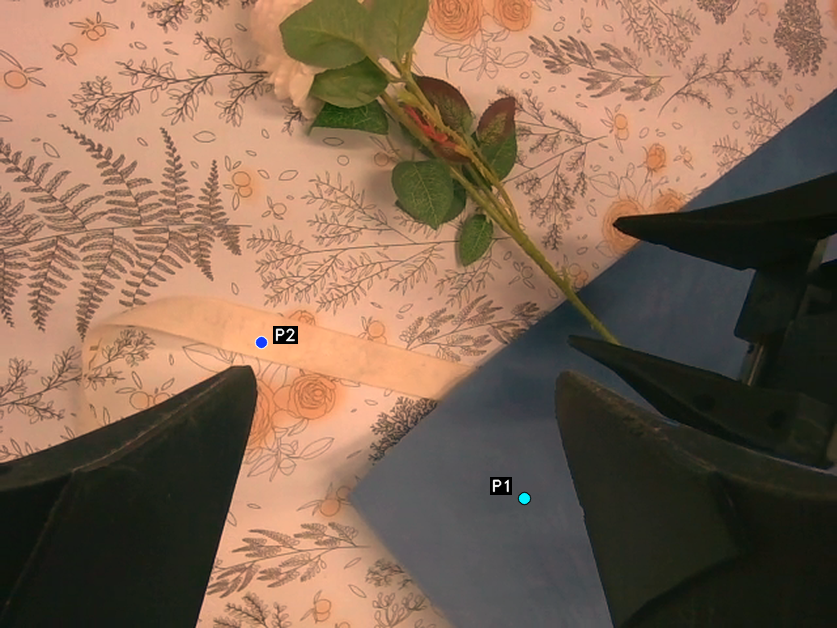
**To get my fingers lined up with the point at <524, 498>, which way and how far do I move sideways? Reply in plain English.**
For the point at <524, 498>: 3.0 inches right.

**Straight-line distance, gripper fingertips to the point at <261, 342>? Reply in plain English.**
5.9 inches in a straight line.

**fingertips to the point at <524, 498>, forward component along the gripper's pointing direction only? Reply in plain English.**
1.7 inches.

